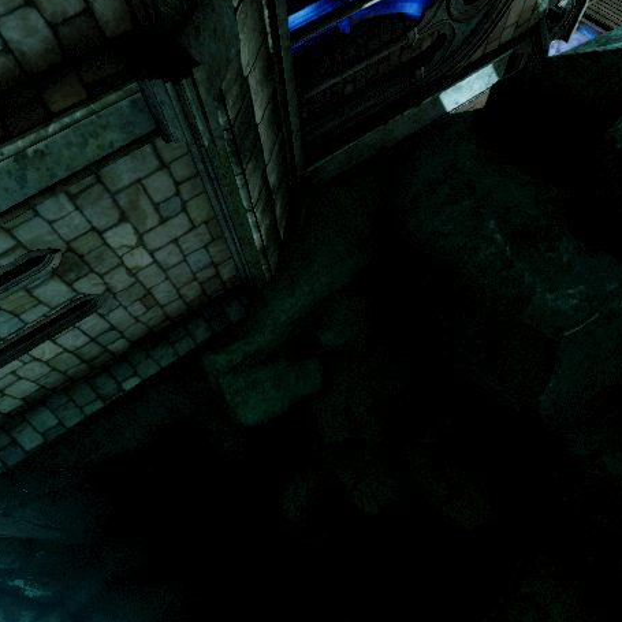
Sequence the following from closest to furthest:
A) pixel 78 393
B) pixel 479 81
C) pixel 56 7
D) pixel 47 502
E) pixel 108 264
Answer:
1. pixel 56 7
2. pixel 108 264
3. pixel 78 393
4. pixel 479 81
5. pixel 47 502

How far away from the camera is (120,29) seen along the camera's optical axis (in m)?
3.60

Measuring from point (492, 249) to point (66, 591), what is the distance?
15461mm

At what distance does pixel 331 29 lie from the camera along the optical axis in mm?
9000

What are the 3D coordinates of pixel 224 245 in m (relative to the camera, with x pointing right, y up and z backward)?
(-1.24, 0.91, -6.27)

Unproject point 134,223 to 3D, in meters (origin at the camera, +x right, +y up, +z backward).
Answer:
(-2.03, 0.98, -5.05)

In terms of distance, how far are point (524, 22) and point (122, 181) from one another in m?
7.56

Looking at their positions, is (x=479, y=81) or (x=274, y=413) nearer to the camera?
(x=274, y=413)

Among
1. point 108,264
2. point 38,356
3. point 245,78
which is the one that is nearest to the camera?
point 245,78

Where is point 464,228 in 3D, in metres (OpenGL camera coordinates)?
(2.00, 1.05, -5.89)

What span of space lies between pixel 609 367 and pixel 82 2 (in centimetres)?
550

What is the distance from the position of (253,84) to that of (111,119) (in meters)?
1.97

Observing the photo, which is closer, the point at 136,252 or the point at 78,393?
the point at 136,252

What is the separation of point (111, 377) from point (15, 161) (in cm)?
411

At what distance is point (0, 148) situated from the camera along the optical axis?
314 centimetres

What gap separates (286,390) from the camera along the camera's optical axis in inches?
295

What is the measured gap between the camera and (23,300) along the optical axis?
192 inches

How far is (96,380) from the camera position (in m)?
6.58

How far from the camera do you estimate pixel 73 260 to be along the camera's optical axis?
4891mm

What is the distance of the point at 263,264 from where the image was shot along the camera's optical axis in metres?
6.82

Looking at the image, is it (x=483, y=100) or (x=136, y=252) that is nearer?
(x=136, y=252)

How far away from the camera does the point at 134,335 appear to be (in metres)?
6.54

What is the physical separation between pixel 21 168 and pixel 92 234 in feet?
4.92
